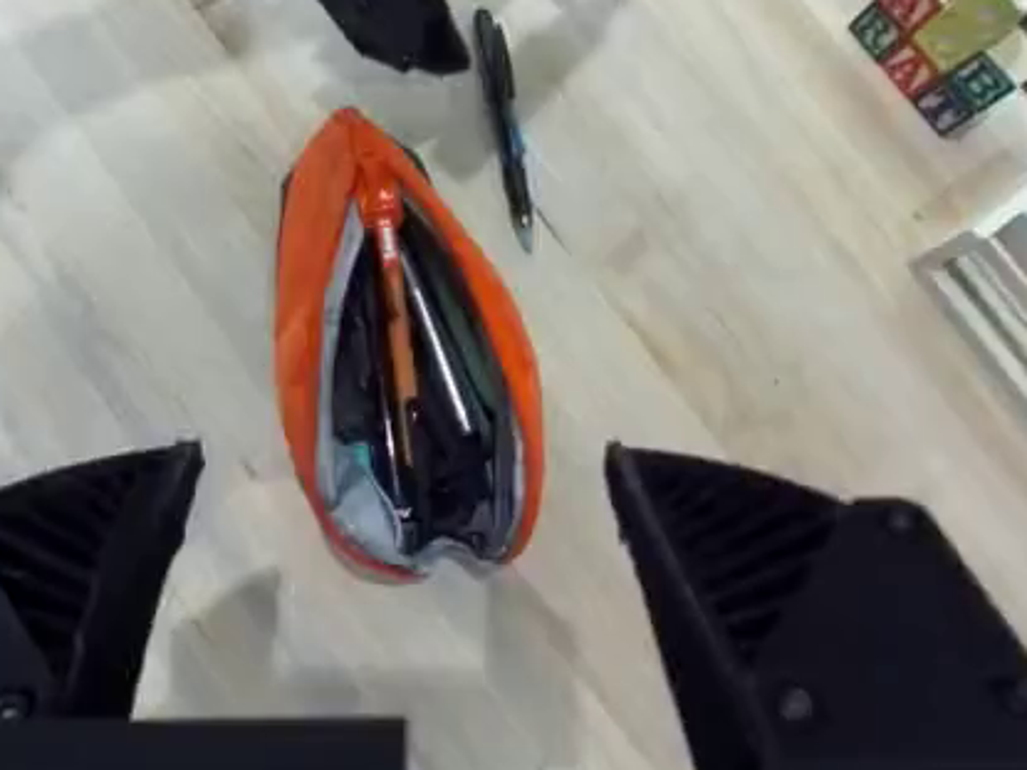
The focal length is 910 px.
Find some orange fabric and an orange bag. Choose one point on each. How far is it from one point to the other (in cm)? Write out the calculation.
Orange fabric: pixel (325, 184), depth ~ 41.4 cm
Orange bag: pixel (325, 251), depth ~ 39.8 cm
Offset in the image plane ~ 3.3 cm
Depth offset = 41.4 - 39.8 = 1.6 cm
Total distance = sqrt(offset in the image plane**2 + depth offset**2) = sqrt(3.3**2 + 1.6**2) = 3.7 cm
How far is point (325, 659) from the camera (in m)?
0.441
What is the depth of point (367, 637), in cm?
44.5
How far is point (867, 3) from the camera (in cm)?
56.5
